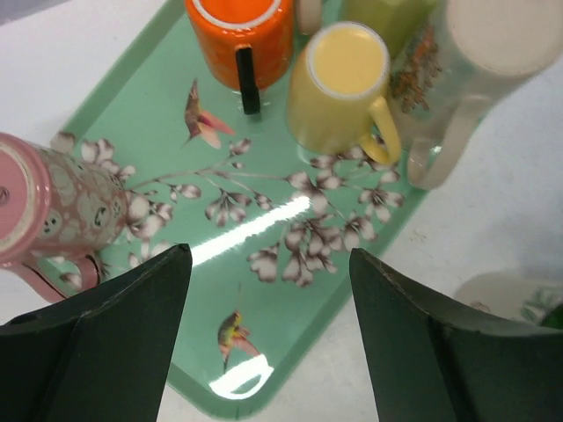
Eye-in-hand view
<question>Is the gripper's left side, from the camera's view, the side facing the mug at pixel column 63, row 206?</question>
<answer>yes</answer>
<question>Would pushing the mug toward the gripper mean moving it rightward in the camera's view?</question>
<answer>yes</answer>
